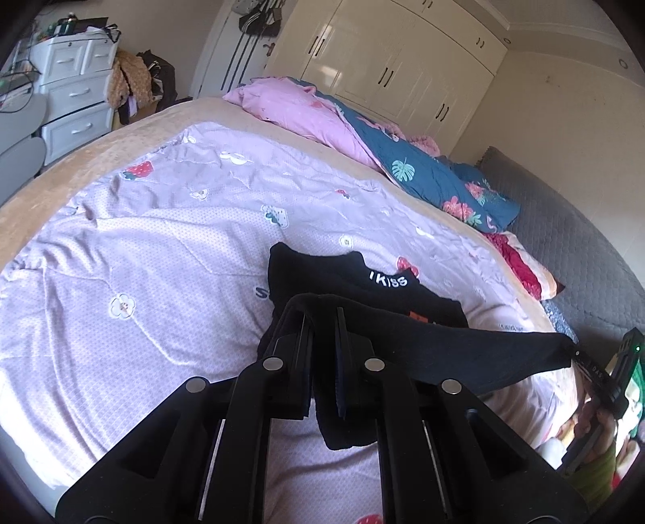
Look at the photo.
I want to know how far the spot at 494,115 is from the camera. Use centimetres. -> 197.9 centimetres
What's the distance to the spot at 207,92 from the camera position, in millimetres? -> 2497 millimetres
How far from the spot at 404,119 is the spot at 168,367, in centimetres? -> 299.6 centimetres
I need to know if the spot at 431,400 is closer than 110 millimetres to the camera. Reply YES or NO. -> YES
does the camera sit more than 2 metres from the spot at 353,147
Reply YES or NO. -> NO
